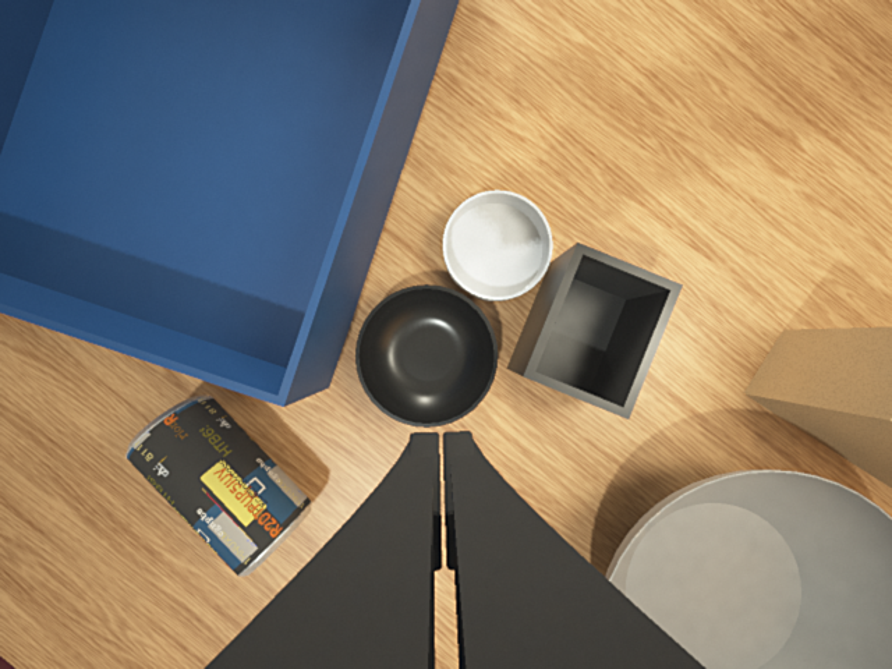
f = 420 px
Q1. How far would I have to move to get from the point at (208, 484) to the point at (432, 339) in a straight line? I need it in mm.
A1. approx. 188 millimetres

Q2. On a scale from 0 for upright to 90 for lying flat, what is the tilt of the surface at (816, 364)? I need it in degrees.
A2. approx. 0 deg

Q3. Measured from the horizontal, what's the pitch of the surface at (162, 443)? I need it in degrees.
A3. approx. 12 deg

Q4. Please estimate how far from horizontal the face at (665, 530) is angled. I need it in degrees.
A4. approx. 0 deg

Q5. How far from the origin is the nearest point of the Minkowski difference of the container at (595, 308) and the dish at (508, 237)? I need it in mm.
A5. approx. 4 millimetres

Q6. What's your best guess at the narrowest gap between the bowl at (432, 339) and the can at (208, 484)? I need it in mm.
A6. approx. 87 millimetres

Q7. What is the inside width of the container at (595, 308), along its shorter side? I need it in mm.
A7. approx. 62 millimetres

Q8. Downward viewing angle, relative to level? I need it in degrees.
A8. approx. 89 deg

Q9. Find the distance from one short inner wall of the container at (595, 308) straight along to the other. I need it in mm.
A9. approx. 83 millimetres

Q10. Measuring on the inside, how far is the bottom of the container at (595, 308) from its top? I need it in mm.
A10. approx. 68 millimetres

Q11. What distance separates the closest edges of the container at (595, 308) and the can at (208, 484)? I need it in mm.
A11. approx. 183 millimetres

